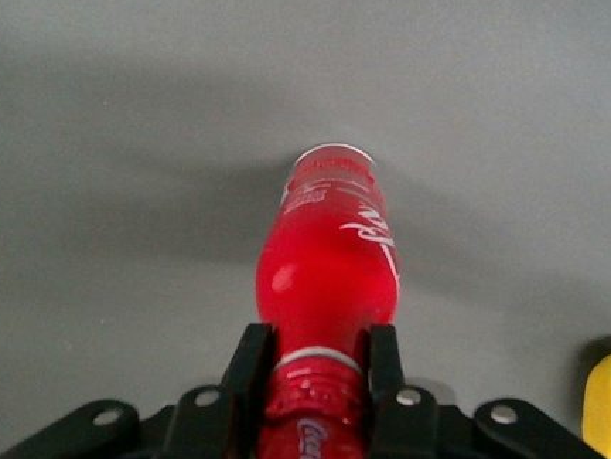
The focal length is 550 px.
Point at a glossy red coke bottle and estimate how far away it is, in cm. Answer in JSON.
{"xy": [327, 259], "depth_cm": 16.6}
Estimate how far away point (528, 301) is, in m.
0.315
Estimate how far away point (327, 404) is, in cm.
11.6
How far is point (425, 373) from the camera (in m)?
0.327
